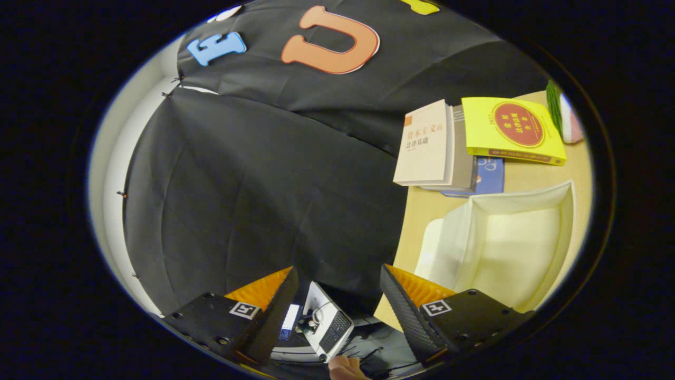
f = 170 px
Next, the distance between the wooden table at pixel (422, 211) and the point at (258, 238).
(A) 0.717 m
(B) 1.305 m
(C) 0.394 m
(A)
what depth is the wooden table at pixel (422, 211) at
(A) 0.499 m
(B) 0.115 m
(C) 0.240 m
(A)
Is the point at (408, 257) or is the point at (322, 195) the farther one from the camera?
(A) the point at (322, 195)
(B) the point at (408, 257)
(A)
